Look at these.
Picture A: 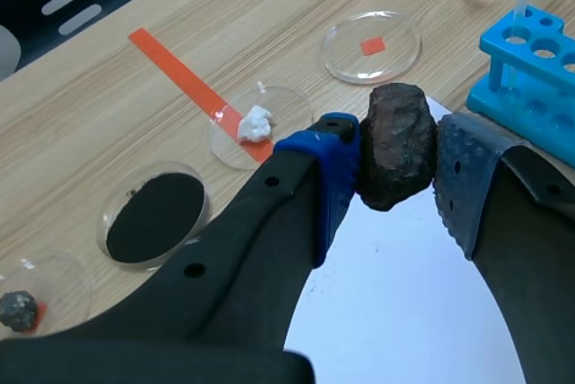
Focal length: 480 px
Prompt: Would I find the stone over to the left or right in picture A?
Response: right

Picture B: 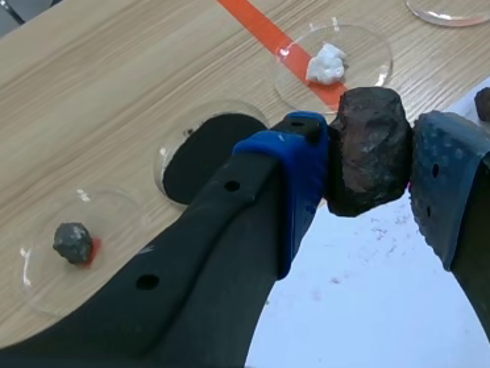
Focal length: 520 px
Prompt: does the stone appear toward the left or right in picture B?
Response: right

